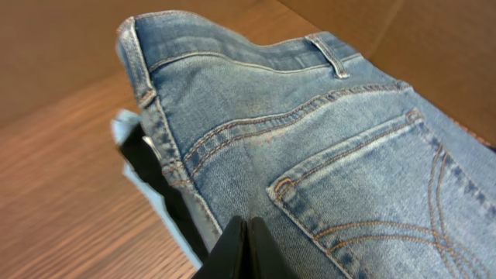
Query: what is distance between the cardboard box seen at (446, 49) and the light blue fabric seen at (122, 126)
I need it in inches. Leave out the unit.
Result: 10.6
